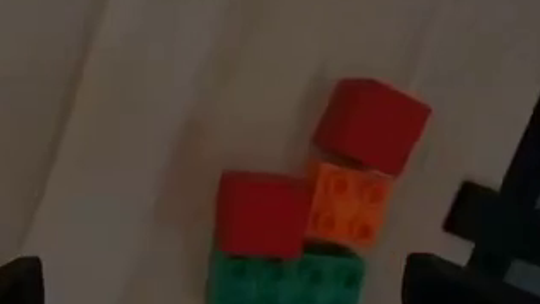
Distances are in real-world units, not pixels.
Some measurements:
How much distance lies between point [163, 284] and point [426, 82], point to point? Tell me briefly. Just about 146mm.
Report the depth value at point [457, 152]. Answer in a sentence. It's roughly 268mm from the lens.
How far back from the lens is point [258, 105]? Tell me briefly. Approximately 241mm.
